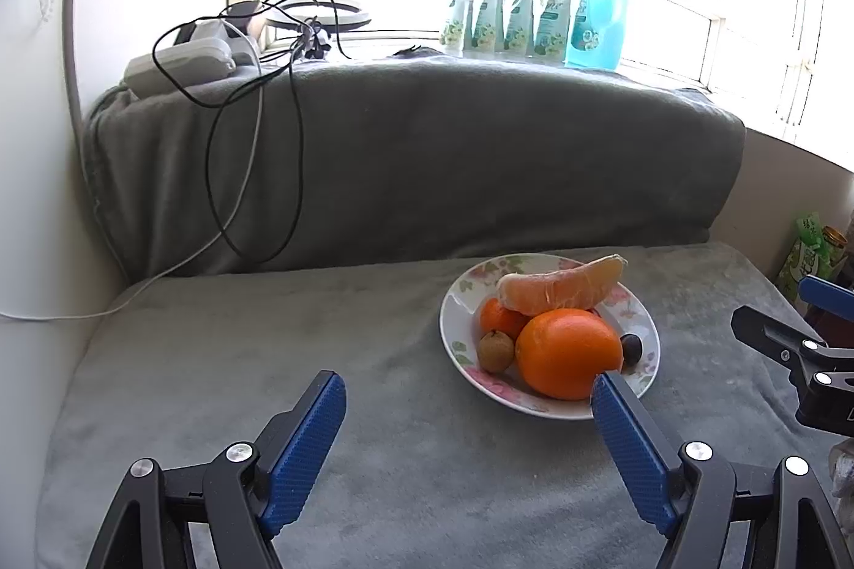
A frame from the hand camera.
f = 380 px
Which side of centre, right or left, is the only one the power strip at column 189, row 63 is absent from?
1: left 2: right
2
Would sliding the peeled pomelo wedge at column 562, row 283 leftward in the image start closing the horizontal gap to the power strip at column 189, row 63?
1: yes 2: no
1
